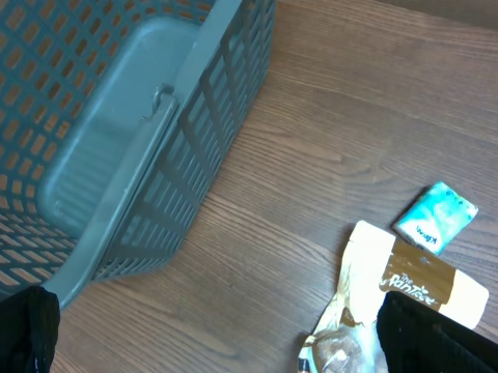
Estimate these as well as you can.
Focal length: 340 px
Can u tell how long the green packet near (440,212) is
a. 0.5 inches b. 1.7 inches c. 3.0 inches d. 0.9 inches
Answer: c.
